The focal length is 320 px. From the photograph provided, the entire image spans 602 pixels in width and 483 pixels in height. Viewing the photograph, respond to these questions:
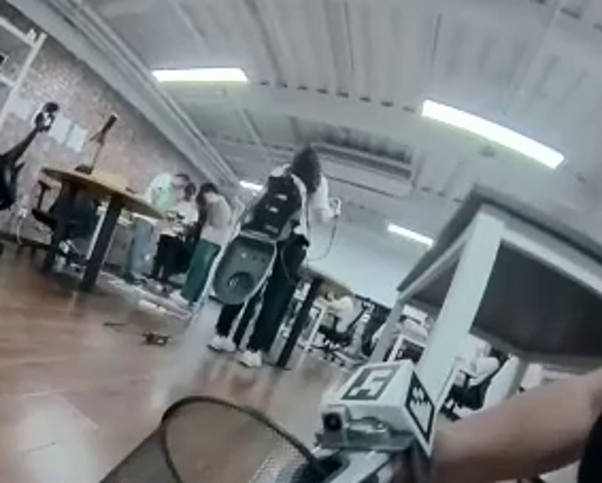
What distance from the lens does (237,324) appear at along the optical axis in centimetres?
179.8

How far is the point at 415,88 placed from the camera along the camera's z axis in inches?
129.53

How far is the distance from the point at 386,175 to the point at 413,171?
0.36 metres

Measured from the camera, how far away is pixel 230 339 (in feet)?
5.95

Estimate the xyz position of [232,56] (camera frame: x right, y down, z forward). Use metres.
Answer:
(-0.652, -2.116, 3.600)

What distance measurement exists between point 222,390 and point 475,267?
0.97 metres

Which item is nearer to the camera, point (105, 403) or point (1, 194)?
point (105, 403)

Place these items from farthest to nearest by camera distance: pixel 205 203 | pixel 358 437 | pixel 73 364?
pixel 205 203, pixel 73 364, pixel 358 437

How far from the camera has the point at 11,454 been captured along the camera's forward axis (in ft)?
0.95

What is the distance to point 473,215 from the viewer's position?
0.59 metres

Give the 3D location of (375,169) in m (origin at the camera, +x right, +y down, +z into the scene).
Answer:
(0.978, -0.956, 4.516)

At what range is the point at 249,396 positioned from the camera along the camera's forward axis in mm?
1168

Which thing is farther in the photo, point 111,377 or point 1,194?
point 1,194

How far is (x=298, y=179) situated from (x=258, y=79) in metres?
2.76

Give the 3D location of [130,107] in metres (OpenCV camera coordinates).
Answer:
(-2.283, -2.067, 4.311)

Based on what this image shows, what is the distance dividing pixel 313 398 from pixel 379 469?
151.4cm

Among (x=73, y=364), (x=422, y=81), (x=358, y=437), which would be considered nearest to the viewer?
(x=358, y=437)

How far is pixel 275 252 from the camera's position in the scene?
5.357ft

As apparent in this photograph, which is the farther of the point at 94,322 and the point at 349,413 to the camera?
the point at 94,322

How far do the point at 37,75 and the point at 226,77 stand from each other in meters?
2.08

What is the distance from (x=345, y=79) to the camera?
3.53 metres

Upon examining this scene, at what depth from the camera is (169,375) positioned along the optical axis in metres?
1.01

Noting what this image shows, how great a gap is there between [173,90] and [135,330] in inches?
154.48
